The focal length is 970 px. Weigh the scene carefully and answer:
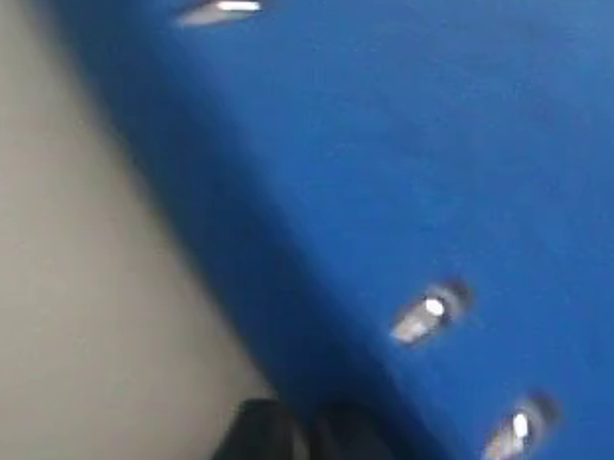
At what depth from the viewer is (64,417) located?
0.118 metres

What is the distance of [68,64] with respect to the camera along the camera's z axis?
0.472 ft

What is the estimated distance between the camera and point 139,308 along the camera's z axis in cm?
13.0

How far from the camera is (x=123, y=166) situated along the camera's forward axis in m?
0.140

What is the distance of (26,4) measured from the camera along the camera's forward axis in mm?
146

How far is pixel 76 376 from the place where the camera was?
12.1 centimetres

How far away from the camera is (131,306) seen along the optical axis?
5.09 inches
